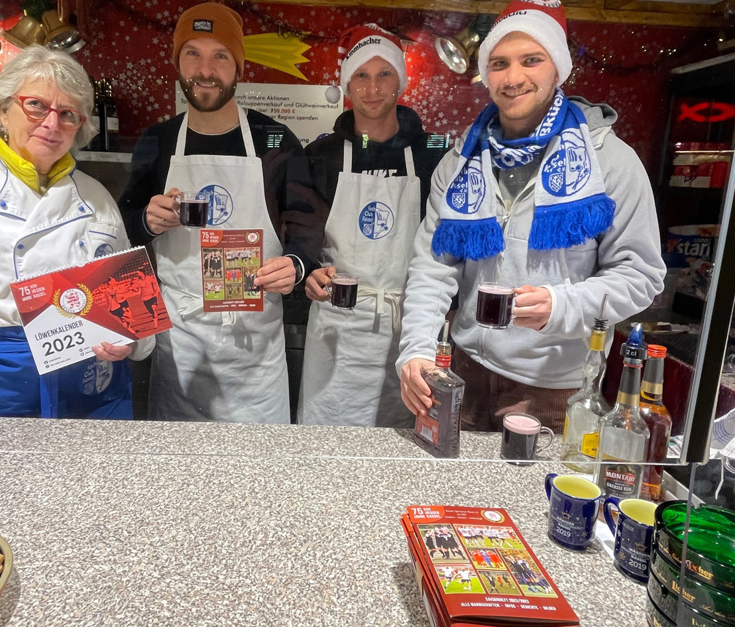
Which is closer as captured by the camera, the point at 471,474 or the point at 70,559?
the point at 70,559

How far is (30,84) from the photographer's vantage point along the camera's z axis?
3.95 ft

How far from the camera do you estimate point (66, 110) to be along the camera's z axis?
4.07ft

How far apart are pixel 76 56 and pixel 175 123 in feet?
0.85

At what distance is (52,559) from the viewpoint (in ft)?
2.95

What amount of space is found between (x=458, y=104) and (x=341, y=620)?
1.14 metres

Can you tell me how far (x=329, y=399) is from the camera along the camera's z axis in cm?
158

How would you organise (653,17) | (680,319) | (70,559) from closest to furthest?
(70,559) < (680,319) < (653,17)

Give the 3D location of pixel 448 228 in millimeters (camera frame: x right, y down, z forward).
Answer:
(199, -213, 1430)

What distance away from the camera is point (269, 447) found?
1.34m

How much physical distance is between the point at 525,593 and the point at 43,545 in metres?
0.77

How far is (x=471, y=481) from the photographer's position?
1.25 meters

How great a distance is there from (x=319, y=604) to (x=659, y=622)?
0.49 m

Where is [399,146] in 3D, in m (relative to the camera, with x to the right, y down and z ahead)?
(0.08, -0.42, 1.43)

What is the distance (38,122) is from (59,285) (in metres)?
0.38

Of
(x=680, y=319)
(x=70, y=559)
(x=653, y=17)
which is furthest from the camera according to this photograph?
(x=653, y=17)

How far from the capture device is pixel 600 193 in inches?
53.3

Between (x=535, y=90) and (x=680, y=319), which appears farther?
(x=535, y=90)

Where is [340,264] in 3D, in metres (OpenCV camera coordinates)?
(-0.08, -0.13, 1.50)

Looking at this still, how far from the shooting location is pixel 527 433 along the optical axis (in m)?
1.33

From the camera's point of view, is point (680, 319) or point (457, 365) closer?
point (680, 319)

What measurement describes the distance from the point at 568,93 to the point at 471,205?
0.34 metres

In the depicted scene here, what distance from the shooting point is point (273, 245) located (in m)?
1.46
